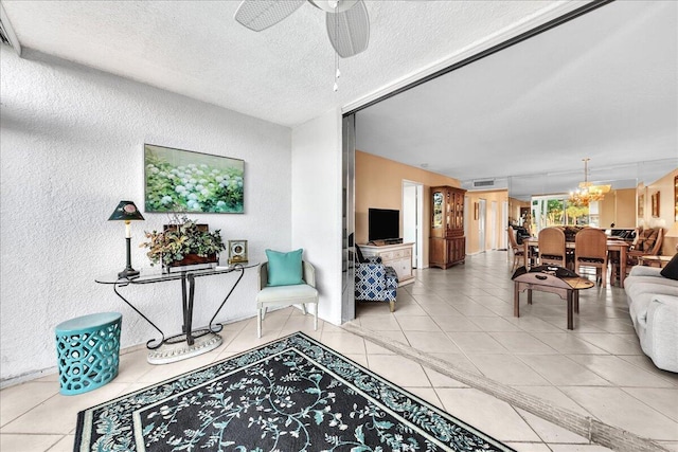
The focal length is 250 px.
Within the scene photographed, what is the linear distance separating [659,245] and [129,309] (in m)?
7.45

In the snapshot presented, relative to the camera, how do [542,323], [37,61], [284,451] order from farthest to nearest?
[542,323], [37,61], [284,451]

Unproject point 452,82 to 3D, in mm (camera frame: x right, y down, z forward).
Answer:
(1116, -1412, 2408)

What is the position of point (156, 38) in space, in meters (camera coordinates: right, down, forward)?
(-1.33, -1.36, 1.78)

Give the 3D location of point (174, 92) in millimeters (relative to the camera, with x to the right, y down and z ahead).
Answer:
(-1713, -1388, 2555)

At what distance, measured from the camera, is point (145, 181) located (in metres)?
2.38

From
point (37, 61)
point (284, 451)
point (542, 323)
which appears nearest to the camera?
point (284, 451)

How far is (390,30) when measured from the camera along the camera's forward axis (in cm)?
170

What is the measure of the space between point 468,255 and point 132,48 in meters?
9.21

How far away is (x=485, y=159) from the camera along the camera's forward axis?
17.4 ft

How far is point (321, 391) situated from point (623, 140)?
19.9ft

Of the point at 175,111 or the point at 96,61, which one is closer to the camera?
the point at 96,61

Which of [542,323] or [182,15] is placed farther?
[542,323]

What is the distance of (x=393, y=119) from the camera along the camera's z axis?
330 centimetres

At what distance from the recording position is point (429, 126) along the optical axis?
3518 millimetres

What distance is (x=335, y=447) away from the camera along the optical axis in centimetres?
131

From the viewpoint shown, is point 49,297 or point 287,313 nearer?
point 49,297

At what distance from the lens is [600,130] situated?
3.71 meters

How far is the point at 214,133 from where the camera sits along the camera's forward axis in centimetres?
282

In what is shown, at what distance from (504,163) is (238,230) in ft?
19.2

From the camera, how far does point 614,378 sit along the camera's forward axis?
1.84 meters

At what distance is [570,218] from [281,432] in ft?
28.2

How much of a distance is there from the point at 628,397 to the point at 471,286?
2.98m
